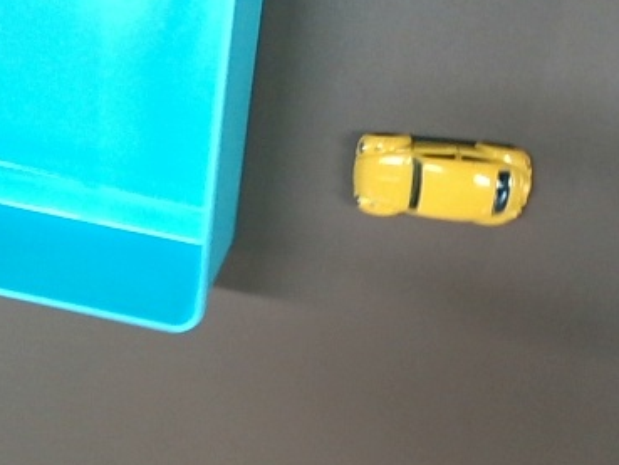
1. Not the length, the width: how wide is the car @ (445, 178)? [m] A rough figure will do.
~0.04m
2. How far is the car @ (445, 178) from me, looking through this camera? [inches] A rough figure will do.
~15in
